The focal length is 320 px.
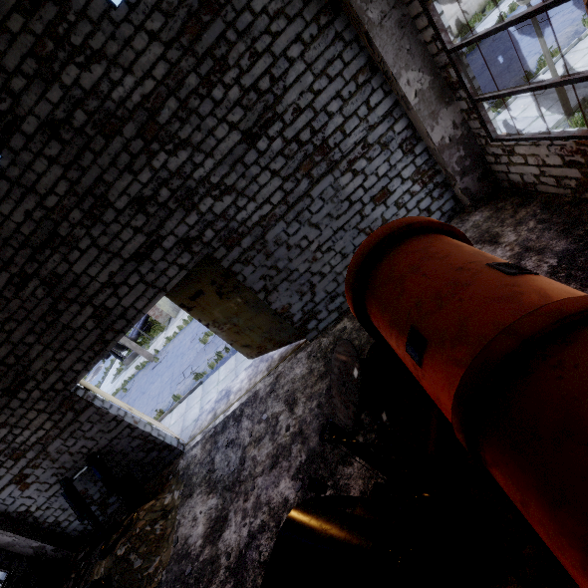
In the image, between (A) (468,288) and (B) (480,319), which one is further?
(A) (468,288)

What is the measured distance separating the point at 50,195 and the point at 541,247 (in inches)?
389

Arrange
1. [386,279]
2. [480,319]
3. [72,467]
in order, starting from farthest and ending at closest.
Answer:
[72,467] → [386,279] → [480,319]

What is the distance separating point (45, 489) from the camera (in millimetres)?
9967

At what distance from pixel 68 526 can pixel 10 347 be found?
7.18 metres

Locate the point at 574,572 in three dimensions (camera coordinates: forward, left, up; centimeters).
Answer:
(228, -200, -199)

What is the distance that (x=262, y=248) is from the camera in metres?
7.93

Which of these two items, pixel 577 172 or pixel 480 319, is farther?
pixel 577 172

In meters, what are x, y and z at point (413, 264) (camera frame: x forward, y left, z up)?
(4.72, -1.76, 0.43)

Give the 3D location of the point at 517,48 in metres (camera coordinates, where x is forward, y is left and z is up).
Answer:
(13.91, -9.74, 10.69)

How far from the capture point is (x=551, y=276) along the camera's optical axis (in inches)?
217

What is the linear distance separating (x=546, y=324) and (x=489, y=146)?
234 inches

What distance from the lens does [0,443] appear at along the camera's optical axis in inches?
355

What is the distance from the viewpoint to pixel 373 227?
8.18 metres

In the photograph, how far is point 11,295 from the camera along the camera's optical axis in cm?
742

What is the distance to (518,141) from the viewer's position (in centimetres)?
631

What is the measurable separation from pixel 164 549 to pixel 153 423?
148 inches

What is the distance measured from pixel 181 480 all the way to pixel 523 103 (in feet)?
52.9

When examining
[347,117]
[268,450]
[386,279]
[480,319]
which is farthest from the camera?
[268,450]

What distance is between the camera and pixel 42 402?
28.5 ft

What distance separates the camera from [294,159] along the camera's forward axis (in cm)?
721

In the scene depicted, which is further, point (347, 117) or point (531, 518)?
point (347, 117)

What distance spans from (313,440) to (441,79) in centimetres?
806
